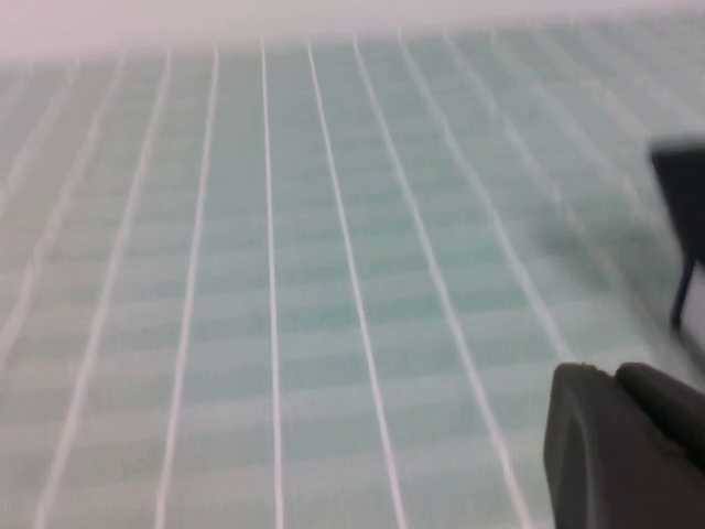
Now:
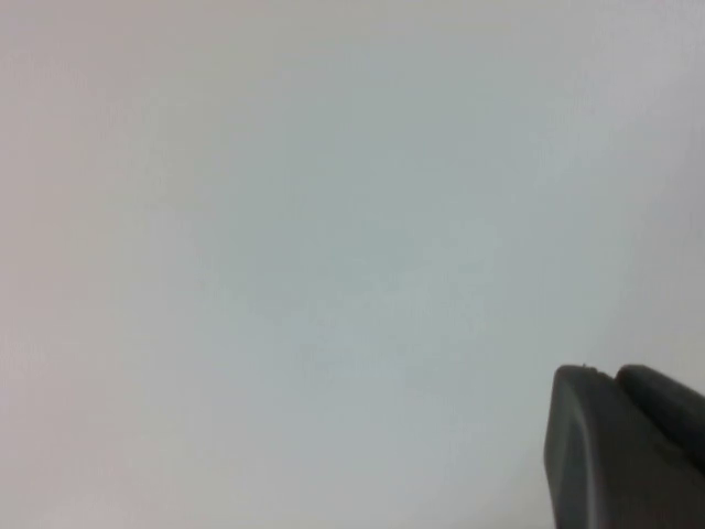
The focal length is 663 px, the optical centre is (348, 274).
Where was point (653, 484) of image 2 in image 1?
on the gripper
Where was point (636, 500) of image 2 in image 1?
on the gripper
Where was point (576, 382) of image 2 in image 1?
on the gripper
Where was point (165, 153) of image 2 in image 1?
out of view
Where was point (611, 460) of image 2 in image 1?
on the gripper
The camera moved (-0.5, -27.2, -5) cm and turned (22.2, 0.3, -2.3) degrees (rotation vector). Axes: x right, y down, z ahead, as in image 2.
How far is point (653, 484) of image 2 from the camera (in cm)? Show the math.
Same point in image 1: it moves with the camera, so can't triangulate
Depth by eye: about 7.2 cm
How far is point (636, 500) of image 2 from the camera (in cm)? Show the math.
Same point in image 1: it moves with the camera, so can't triangulate
Depth by eye: about 6.8 cm
